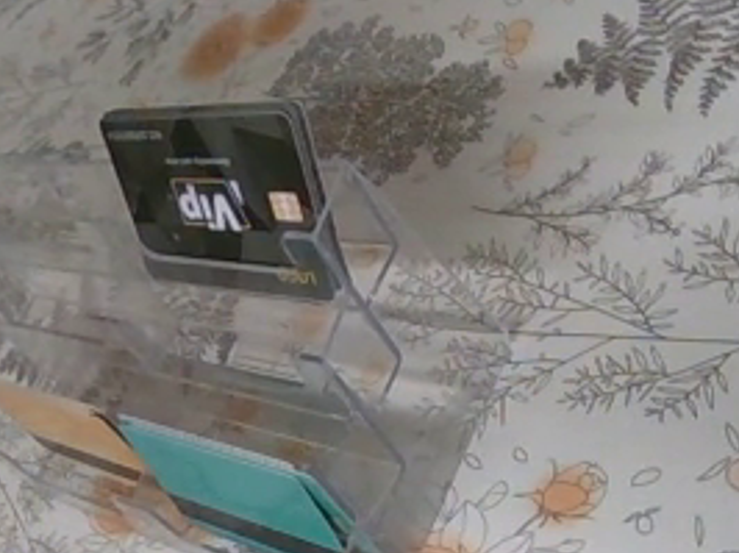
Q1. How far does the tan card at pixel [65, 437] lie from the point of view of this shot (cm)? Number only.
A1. 39

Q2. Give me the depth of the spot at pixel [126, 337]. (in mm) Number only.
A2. 466

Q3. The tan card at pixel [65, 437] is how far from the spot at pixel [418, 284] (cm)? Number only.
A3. 14

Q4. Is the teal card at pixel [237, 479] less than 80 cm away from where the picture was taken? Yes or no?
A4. yes

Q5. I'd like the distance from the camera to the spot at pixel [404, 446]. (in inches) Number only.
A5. 14

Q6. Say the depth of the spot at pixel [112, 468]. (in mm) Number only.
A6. 400

